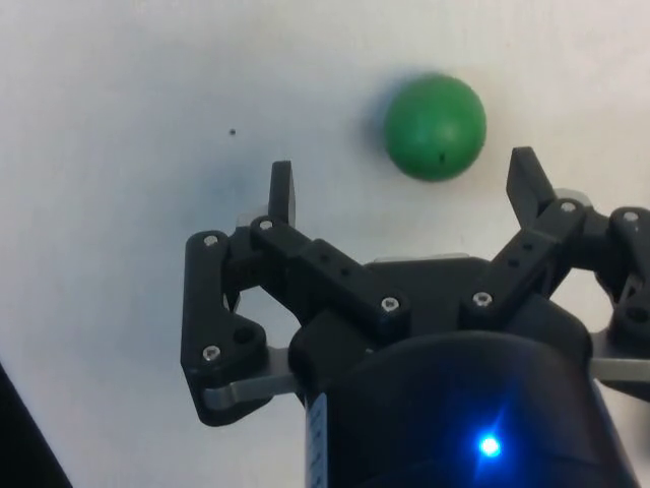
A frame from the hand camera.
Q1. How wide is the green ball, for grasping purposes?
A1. 0.04 metres

